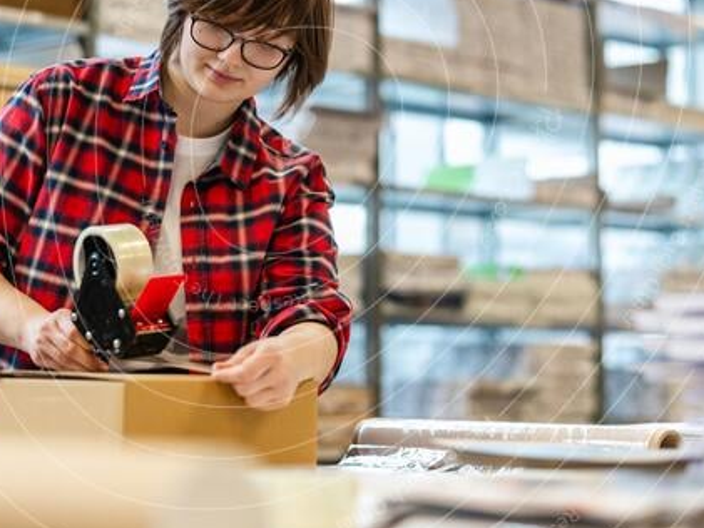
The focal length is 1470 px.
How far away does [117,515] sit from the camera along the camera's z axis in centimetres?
89

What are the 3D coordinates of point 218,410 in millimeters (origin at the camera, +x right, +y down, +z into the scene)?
(-99, 107, 1083)

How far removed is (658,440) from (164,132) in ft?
1.97

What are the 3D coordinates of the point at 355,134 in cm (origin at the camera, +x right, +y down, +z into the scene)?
(1, -34, 380)

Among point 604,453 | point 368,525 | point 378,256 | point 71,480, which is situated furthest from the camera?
point 378,256

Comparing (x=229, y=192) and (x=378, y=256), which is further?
(x=378, y=256)

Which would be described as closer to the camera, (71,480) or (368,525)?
(71,480)

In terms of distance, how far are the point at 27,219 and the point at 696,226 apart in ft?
13.0

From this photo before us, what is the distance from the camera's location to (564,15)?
443cm

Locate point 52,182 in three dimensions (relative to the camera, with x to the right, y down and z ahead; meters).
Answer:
(-0.30, -0.08, 1.43)

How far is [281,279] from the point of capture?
1.50 m

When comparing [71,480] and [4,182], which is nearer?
[71,480]

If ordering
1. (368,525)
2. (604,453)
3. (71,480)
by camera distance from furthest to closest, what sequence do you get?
(604,453)
(368,525)
(71,480)

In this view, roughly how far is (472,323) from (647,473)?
3126 millimetres

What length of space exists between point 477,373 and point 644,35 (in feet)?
4.34

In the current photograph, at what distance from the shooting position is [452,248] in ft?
15.0

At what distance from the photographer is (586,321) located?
462cm

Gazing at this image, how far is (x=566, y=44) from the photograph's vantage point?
4486 mm

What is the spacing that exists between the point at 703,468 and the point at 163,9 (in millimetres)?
2425

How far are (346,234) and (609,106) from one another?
1013 millimetres

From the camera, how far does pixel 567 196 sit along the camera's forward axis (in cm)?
451

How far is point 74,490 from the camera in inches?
35.0

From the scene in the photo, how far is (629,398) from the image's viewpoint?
17.3ft
